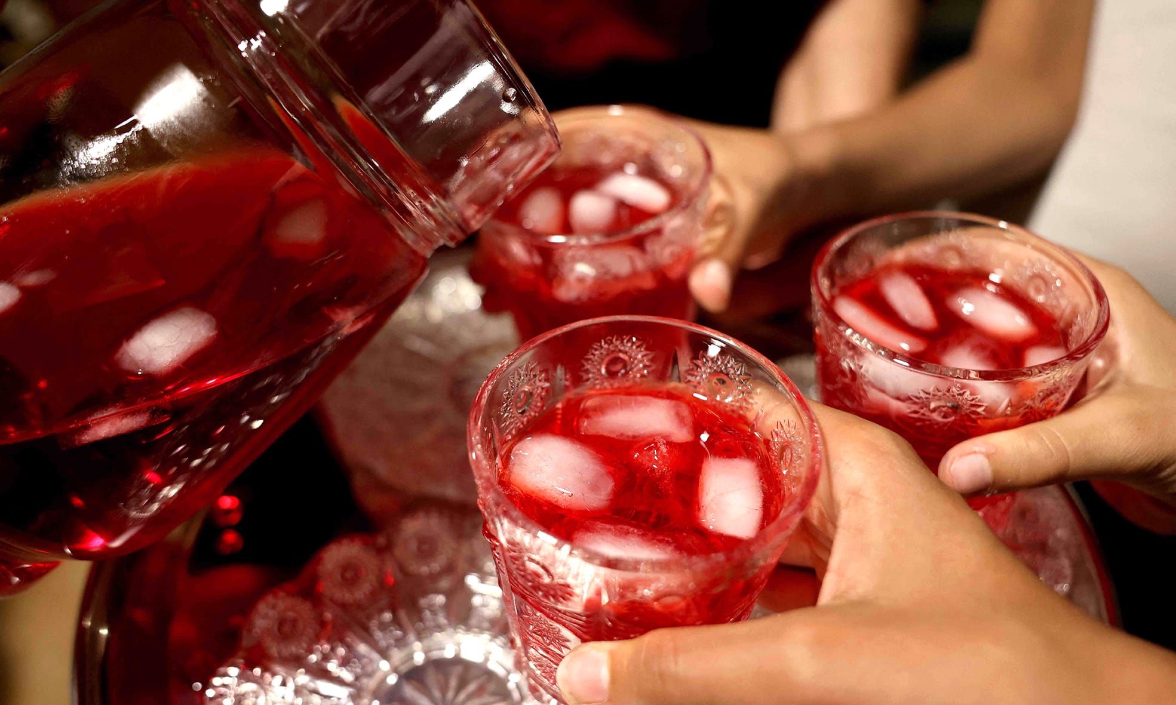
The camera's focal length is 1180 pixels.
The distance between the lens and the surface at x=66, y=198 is 261 millimetres.
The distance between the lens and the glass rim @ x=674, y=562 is 233 millimetres.
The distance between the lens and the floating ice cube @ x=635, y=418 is 291 millimetres.
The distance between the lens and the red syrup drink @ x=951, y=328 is 326 millimetres.
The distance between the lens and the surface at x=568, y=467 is 272 millimetres.
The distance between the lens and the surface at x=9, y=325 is 250 millimetres.
